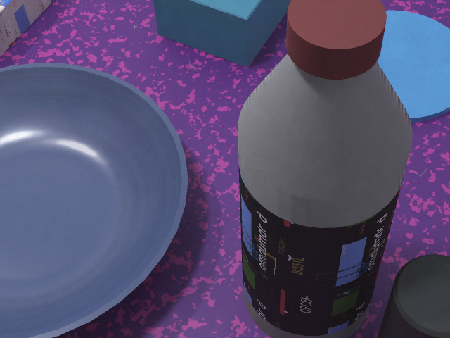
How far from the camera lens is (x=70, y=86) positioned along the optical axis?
1.426 feet

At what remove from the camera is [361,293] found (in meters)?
0.33

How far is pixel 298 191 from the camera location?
0.856 feet

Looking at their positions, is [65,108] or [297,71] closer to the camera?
[297,71]

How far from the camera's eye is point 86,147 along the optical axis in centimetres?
43.0

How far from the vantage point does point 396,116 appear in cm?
26.2

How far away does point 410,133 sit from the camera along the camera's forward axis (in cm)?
27.3

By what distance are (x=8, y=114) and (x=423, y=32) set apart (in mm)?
253

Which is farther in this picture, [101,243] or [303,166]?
[101,243]

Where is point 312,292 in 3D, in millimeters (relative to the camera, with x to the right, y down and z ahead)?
(36, 50, 315)

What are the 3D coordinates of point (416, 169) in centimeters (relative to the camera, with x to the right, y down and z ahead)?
(10.4, 0.0, 42.0)

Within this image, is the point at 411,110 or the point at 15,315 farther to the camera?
the point at 411,110

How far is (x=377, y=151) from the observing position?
0.26 meters

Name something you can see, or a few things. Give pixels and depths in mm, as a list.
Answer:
- bottle (320, 172): 256 mm

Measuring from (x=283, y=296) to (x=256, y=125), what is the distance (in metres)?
0.09

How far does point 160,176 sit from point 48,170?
0.07 meters

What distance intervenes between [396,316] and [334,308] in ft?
0.13

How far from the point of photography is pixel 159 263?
1.282ft
